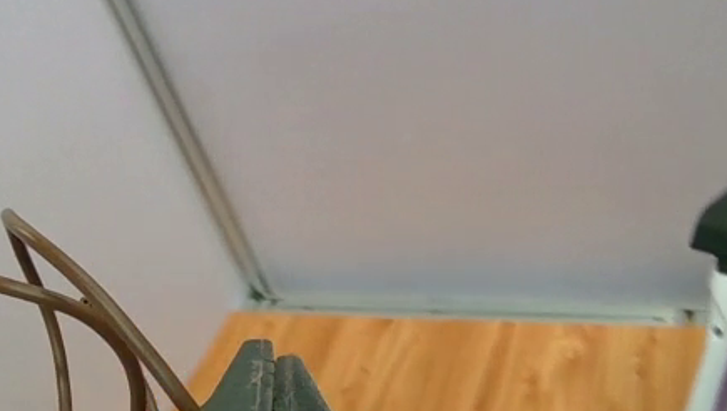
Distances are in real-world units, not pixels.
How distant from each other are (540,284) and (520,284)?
1.09 inches

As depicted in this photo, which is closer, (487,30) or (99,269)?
(487,30)

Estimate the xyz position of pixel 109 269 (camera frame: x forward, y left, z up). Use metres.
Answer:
(0.928, 0.339, -0.085)

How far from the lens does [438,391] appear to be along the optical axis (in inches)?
36.23

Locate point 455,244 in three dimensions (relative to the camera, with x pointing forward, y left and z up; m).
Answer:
(1.053, -0.128, -0.058)

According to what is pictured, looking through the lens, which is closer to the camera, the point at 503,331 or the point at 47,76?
the point at 47,76

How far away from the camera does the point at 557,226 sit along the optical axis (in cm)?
97.9

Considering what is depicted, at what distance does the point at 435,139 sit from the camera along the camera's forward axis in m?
0.956

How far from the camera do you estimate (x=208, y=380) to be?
1.054 m

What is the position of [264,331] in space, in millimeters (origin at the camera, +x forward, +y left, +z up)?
(1109, 155, -198)

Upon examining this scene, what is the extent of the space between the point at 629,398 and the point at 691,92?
342 mm

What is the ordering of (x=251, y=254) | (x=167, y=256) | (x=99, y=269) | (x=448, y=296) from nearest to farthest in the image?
(x=99, y=269) < (x=167, y=256) < (x=448, y=296) < (x=251, y=254)

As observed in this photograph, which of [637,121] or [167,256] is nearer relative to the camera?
[637,121]

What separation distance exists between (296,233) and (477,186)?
303 millimetres

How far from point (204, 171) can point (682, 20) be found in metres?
0.653

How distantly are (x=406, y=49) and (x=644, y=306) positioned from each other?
0.470 m

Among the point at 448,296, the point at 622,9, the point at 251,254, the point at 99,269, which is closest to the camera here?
the point at 622,9

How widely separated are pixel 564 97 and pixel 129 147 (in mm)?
562

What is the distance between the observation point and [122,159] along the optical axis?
96.4 cm

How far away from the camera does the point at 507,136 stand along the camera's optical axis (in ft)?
3.032

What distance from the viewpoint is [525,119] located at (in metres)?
0.902

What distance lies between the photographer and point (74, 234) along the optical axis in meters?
0.878

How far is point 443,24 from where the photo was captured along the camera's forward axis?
2.823 feet
